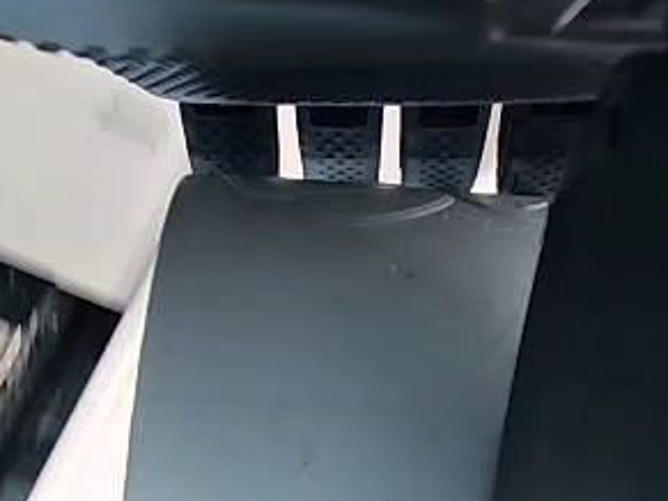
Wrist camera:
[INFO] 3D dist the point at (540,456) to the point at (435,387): 1.7 centimetres
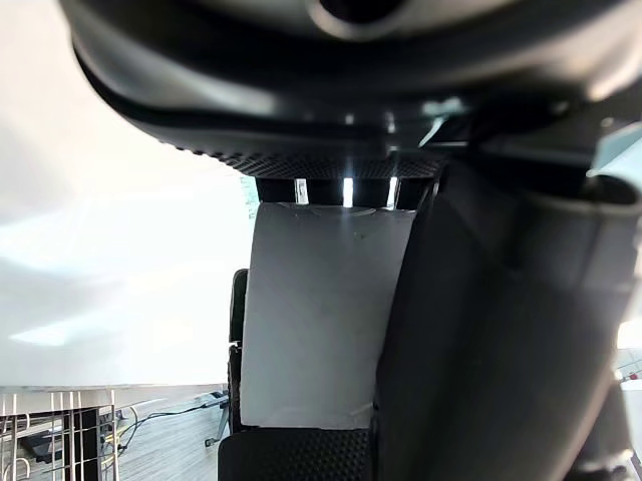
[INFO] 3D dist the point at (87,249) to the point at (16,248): 5.0 centimetres
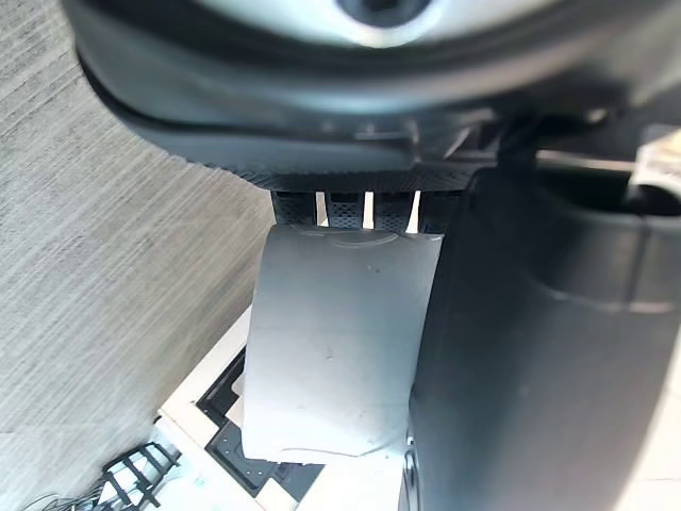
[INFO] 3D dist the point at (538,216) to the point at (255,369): 6.6 centimetres
